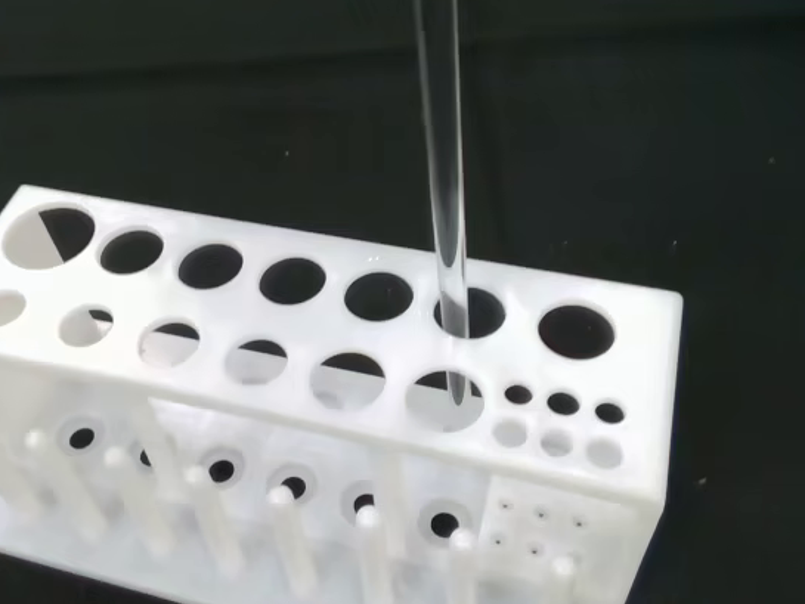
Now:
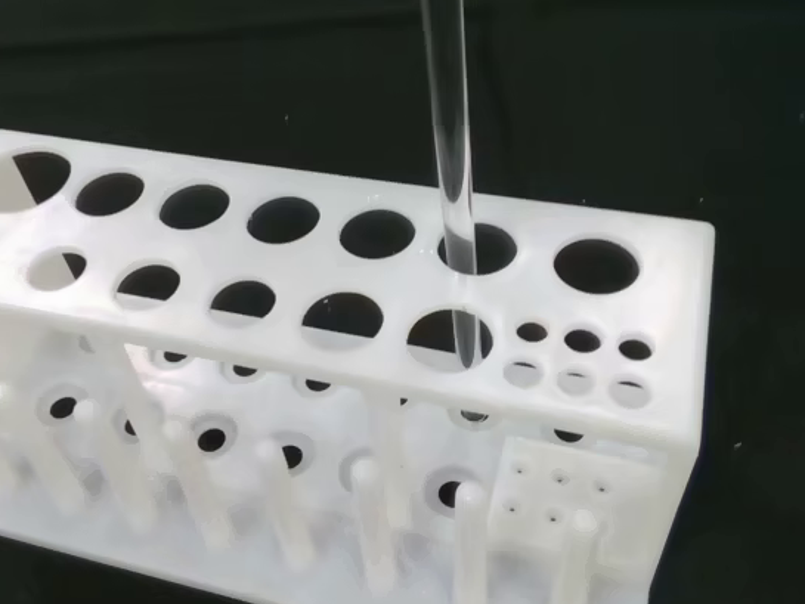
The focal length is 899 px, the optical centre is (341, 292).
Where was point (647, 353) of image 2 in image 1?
[620, 417]
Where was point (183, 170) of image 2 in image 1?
[200, 229]
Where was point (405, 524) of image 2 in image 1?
[400, 554]
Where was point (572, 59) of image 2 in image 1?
[557, 100]
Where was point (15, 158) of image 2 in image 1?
[41, 214]
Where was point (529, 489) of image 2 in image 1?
[513, 523]
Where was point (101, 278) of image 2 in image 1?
[127, 335]
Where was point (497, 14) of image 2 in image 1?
[487, 52]
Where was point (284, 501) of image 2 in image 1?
[292, 538]
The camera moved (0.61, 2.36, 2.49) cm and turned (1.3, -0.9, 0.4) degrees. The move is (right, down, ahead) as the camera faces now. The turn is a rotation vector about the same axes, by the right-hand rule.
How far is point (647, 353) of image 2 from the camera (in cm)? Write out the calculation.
Same point in image 1: (620, 417)
Lens distortion: small
With the camera's turn undone = (620, 417) rotated by (-1.3, 0.9, -0.4) degrees = (637, 437)
Disparity in y = 437 − 353 = 84 px
Pixels from centre = 437 − 292 = 145 px
Depth = (focal length × move down − pixels from centre × move ahead) / disparity = (899 × 2.36 − 145 × 2.49) / 84 = (2121.64 − 361.05) / 84 = 1760.59 / 84 = 21.0 cm
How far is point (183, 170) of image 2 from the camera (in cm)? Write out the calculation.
Same point in image 1: (200, 229)
Lens distortion: small
With the camera's turn undone = (200, 229) rotated by (-1.3, 0.9, -0.4) degrees = (214, 251)
Disparity in y = 251 − 170 = 81 px
Pixels from centre = 251 − 292 = -41 px
Depth = (focal length × move down − pixels from centre × move ahead) / disparity = (899 × 2.36 − (-41) × 2.49) / 81 = (2121.64 − (-102.09)) / 81 = 2223.73 / 81 = 27.5 cm
